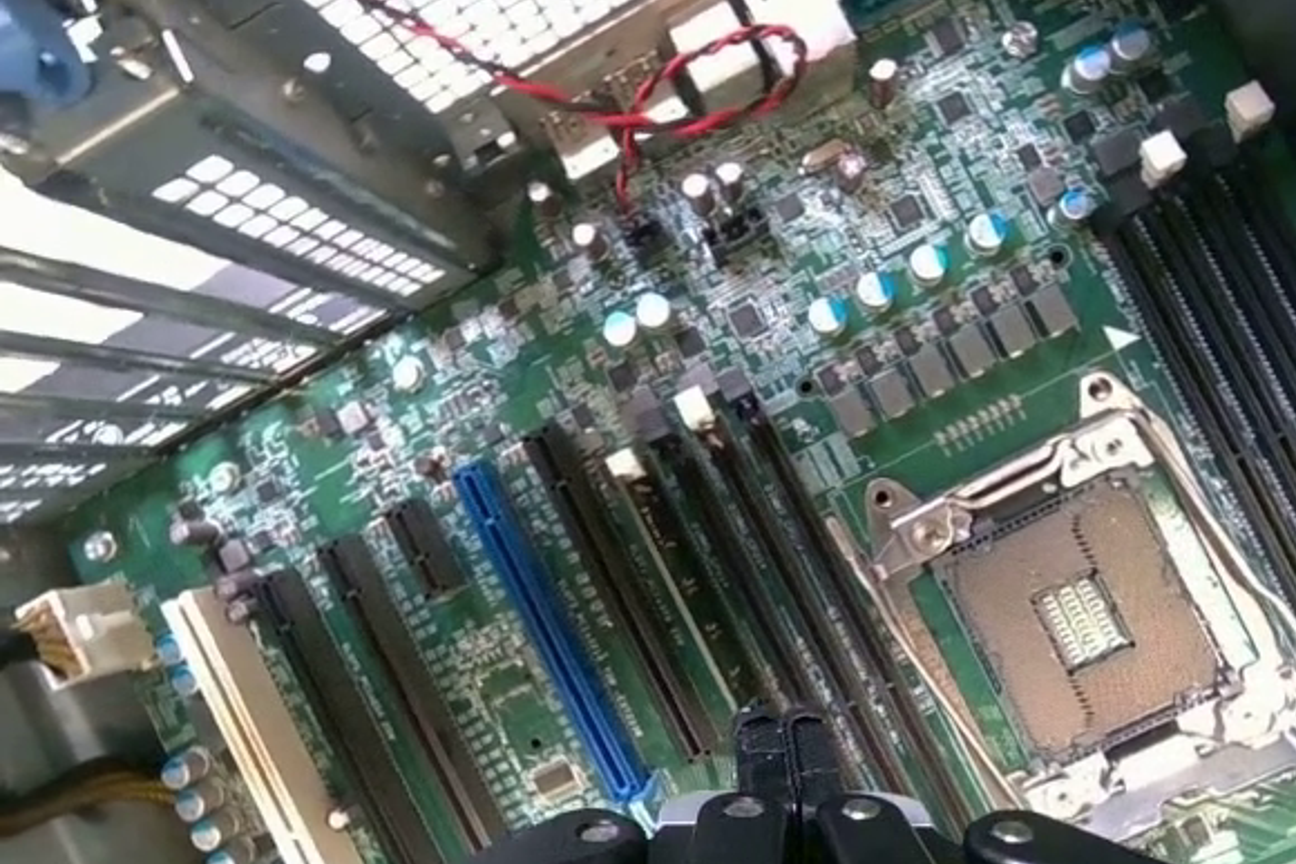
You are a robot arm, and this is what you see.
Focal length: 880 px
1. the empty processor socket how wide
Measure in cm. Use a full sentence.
The empty processor socket is approximately 4.8 centimetres in width.
